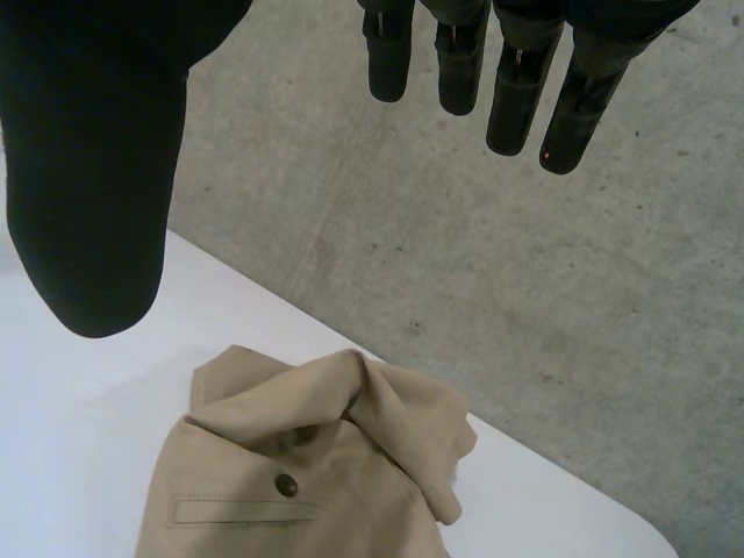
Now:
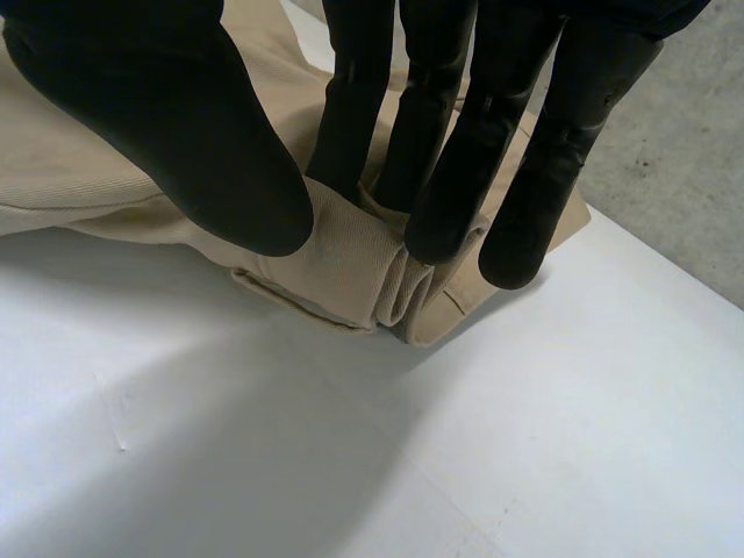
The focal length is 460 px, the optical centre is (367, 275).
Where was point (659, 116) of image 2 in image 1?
[418, 288]
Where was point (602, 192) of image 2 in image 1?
[390, 348]
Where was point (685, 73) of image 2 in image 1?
[428, 257]
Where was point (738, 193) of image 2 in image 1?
[483, 344]
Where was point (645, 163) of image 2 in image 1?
[416, 323]
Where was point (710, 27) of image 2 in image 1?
[436, 225]
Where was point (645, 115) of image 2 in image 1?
[408, 287]
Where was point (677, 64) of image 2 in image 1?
[421, 250]
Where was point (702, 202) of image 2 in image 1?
[462, 352]
